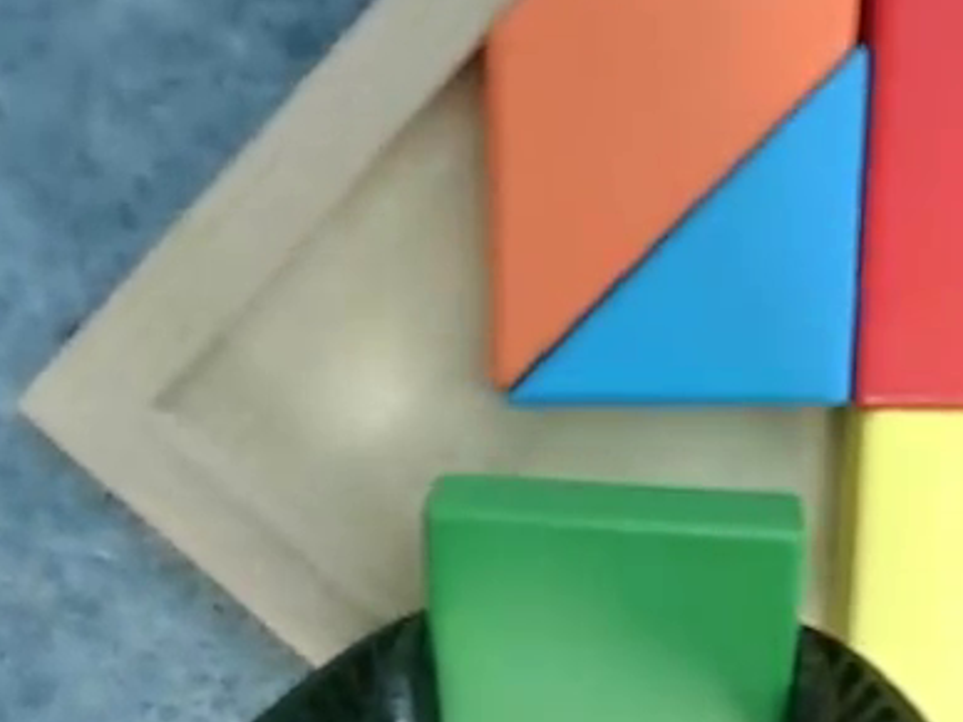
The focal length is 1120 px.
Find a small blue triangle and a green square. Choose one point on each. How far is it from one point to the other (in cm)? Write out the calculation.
Small blue triangle: pixel (733, 316), depth ≈ 11.1 cm
Green square: pixel (611, 619), depth ≈ 10.8 cm
Offset in the image plane ≈ 3.2 cm
Depth offset = 11.1 − 10.8 = 0.3 cm
Distance = √(offset in the image plane² + depth offset²) = √(3.2² + 0.3²) = 3.2 cm
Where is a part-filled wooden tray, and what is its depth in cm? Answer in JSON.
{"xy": [276, 385], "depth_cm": 12.0}
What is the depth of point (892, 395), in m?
0.114
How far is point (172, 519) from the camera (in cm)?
12.0
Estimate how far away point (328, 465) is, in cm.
12.2
